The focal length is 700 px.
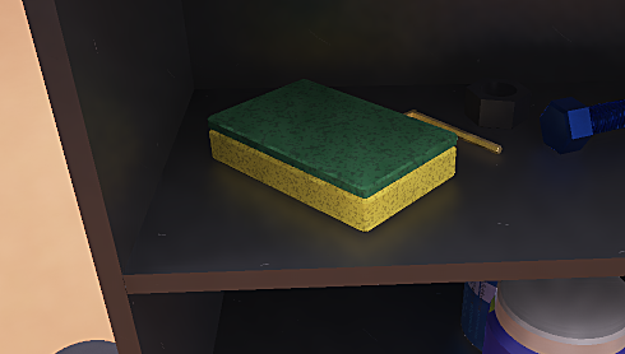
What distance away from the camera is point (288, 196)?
0.334m

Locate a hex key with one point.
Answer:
(459, 131)

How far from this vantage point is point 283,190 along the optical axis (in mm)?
333

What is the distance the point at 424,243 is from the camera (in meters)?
0.296

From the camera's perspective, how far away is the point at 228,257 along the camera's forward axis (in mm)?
294

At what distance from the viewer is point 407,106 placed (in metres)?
0.419

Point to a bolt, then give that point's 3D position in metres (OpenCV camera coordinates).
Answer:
(582,121), at (0.138, -0.029, 0.350)

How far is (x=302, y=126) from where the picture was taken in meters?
0.344

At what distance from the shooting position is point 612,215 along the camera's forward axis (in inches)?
12.12
